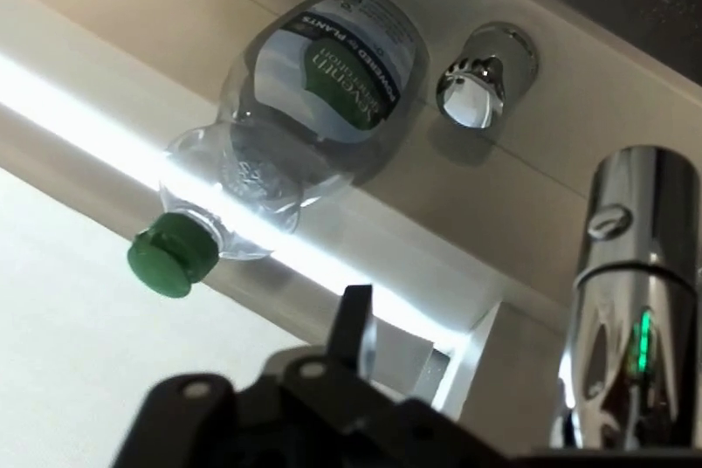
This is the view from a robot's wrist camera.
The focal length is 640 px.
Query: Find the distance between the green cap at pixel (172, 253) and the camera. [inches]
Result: 9.8 in.
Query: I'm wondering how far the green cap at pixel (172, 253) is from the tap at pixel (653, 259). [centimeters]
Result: 18.0 cm.
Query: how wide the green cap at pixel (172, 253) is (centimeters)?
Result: 3.1 cm.
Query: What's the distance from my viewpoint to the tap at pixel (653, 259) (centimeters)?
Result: 15.3 cm.
